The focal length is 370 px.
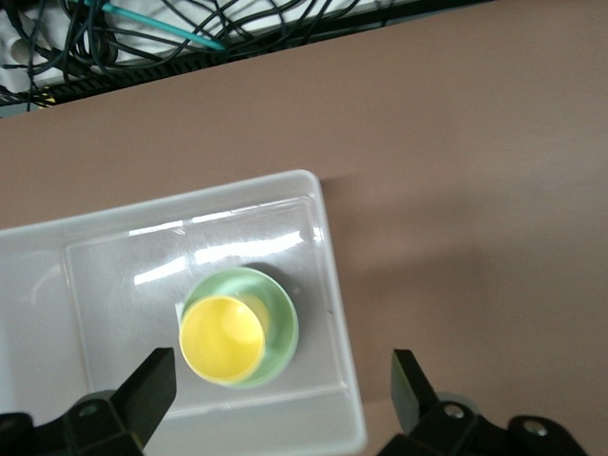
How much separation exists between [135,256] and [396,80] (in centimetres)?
35.4

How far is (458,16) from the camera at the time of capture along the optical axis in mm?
395

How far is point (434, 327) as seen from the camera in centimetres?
39.5

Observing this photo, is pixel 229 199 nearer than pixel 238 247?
Yes

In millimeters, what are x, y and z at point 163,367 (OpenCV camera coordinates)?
(-54, 51, 139)

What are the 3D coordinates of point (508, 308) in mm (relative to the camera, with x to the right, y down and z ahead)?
(214, 81, 389)

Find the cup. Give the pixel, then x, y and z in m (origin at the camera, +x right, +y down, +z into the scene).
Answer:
(221, 339), at (-0.083, 0.105, 0.359)

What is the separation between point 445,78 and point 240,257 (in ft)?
0.975

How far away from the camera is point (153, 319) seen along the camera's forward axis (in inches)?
16.55

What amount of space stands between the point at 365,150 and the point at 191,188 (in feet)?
0.655

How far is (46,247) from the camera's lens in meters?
0.400

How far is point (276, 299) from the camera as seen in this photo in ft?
1.205

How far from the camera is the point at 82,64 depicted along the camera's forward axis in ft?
1.432

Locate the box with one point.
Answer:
[328, 275]

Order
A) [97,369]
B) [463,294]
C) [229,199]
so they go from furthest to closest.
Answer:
[97,369], [463,294], [229,199]

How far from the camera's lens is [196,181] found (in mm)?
417

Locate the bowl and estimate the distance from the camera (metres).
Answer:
(279, 318), 0.367 metres

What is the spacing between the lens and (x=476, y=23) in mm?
394

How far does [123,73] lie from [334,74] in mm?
257

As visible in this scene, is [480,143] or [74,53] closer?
[480,143]
